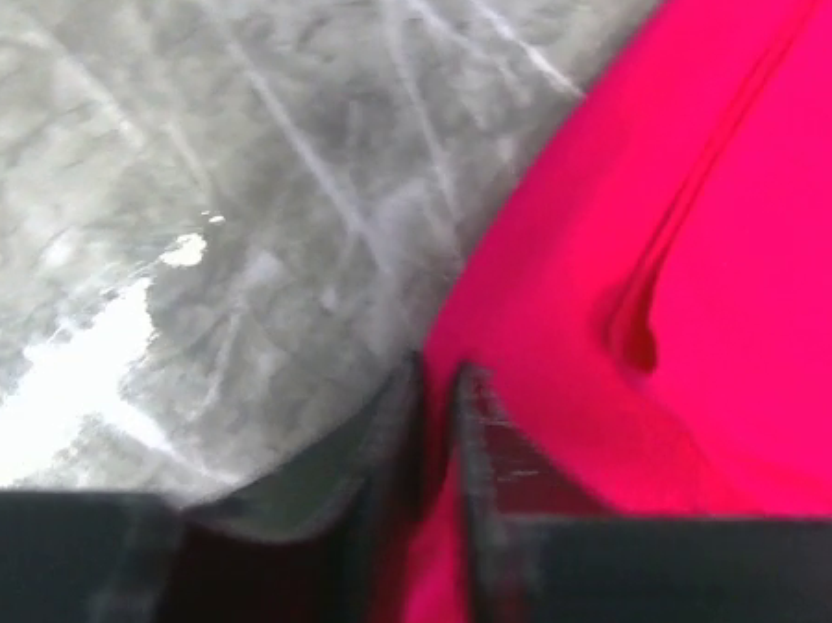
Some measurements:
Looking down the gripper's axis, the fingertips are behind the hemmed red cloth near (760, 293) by 22 millimetres.
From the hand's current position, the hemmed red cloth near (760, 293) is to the right.
